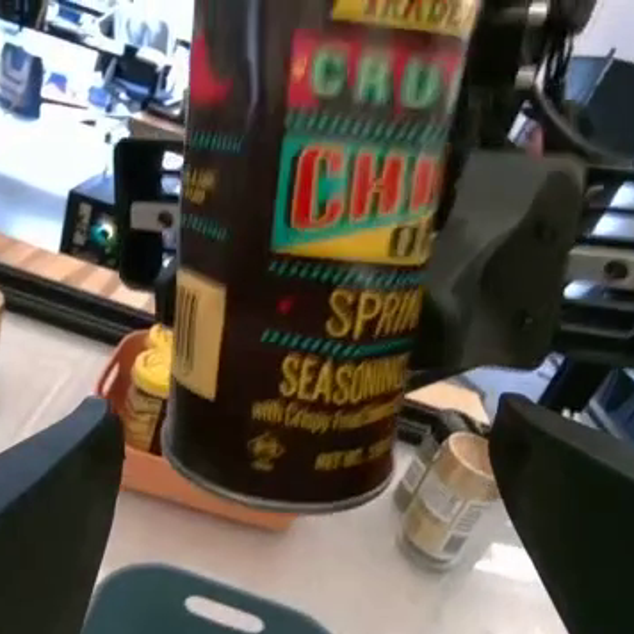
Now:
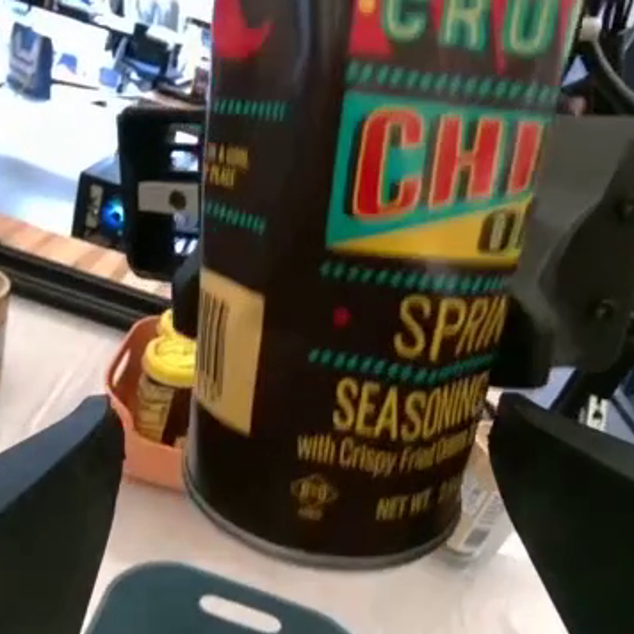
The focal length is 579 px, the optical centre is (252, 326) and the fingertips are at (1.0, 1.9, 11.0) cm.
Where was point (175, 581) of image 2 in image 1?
[162, 582]
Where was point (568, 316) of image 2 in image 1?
[496, 321]
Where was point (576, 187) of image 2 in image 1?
[498, 212]
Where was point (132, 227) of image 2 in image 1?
[125, 244]
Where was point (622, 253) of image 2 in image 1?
[544, 270]
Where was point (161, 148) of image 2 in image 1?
[152, 174]
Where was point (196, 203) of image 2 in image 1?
[179, 220]
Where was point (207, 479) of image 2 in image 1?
[181, 440]
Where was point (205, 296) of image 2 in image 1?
[181, 290]
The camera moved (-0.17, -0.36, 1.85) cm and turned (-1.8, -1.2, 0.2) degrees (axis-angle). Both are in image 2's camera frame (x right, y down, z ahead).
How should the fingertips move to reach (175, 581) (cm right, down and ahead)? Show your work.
Same point in image 1: (162, 582)
Lens distortion: small
Corrected for the turn = (162, 582) rotated by (1.8, 1.2, -0.2) degrees = (176, 560)
Shift in y = 560 - 581 = -21 px
Pixels from centre = 560 - 326 = 234 px
Depth = (focal length * move down - pixels from centre * move ahead) / shift = (579 * (-0.36) - 234 * 1.85) / (-21) = (-208.44 - 432.9) / (-21) = -641.34 / (-21) = 30.5 cm
Right of the camera: about -4.1 cm
Down from the camera: about 13.6 cm
From the fingertips = (right, down, depth) - fingertips = (-4.1, 13.6, 30.5) - (1.0, 1.9, 11.0) = (-5.1, 11.7, 19.5) cm
If I closed now, would that point be between the fingertips? no
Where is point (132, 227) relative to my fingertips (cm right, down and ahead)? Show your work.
Same point in image 1: (125, 244)
Lens distortion: small
Corrected for the turn = (125, 244) rotated by (1.8, 1.2, -0.2) degrees = (137, 226)
Shift in x = 137 - 132 = 5 px, too small to triangulate
Depth by eye: about 19.4 cm
Right of the camera = (x - centre x) * depth / focal length = (132 - 252) * 19.4 / 579 = -4.0 cm
Down from the camera = (y - centre y) * depth / focal length = (227 - 326) * 19.4 / 579 = -3.3 cm
From the fingertips = (right, down, depth) - fingertips = (-4.0, -3.3, 19.4) - (1.0, 1.9, 11.0) = (-5.0, -5.2, 8.4) cm
If I closed now, would that point be between the fingertips? no
